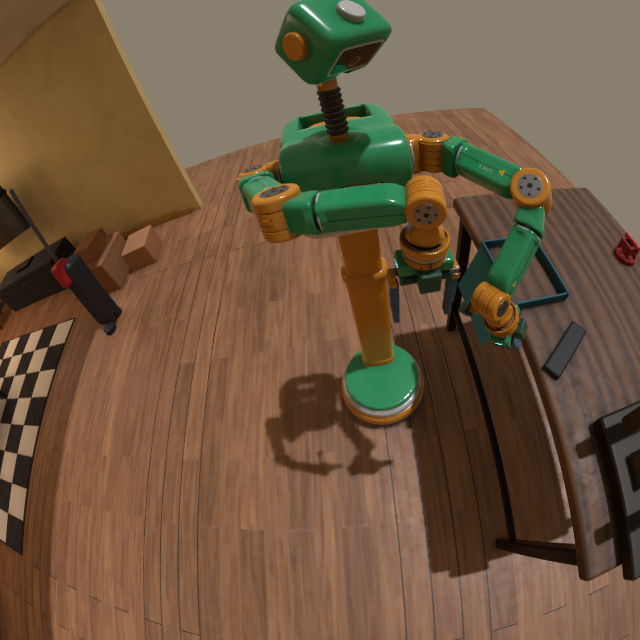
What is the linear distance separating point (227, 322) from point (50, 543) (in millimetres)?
2289

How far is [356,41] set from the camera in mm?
337

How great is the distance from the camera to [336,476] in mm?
1465

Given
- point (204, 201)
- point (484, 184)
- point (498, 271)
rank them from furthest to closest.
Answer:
point (204, 201), point (484, 184), point (498, 271)

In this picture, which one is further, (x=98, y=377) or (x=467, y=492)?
(x=98, y=377)

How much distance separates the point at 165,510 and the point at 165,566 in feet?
1.127

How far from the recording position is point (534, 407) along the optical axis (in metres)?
1.395

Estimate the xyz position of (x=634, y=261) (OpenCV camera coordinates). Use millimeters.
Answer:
(1097, -204, 742)

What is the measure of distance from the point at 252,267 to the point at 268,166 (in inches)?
76.24

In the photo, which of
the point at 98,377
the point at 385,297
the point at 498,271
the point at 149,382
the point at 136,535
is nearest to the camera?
the point at 498,271

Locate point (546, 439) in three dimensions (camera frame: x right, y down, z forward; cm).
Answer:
(114.1, 60.2, 128.4)

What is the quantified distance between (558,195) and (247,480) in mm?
1992

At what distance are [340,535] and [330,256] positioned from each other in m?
1.806

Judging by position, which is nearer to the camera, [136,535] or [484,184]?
[484,184]

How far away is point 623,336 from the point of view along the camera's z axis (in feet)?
2.133

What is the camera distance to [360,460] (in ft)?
4.876

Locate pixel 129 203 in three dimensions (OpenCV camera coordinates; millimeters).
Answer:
(-2138, -1307, 3057)

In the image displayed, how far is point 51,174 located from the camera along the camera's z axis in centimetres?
251.8

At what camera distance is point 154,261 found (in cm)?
286.4

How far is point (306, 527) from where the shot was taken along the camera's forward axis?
134.2 centimetres

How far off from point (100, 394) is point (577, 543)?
2.834 meters

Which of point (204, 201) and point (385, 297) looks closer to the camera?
point (385, 297)

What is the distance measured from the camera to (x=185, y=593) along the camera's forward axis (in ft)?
3.924
